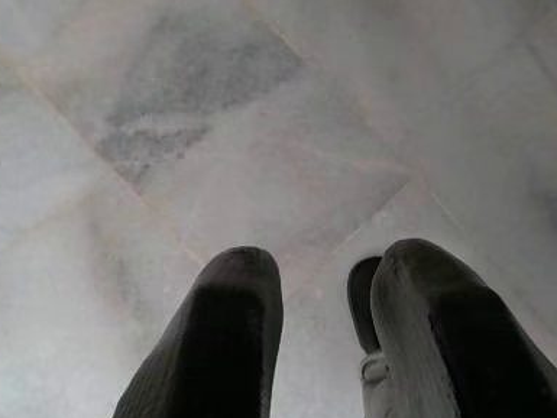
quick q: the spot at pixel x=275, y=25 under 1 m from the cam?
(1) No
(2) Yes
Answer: (2) Yes
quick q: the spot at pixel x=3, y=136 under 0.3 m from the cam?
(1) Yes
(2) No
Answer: (2) No
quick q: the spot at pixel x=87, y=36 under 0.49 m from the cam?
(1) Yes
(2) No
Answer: (2) No
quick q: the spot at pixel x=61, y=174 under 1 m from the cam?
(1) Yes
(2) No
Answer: (1) Yes
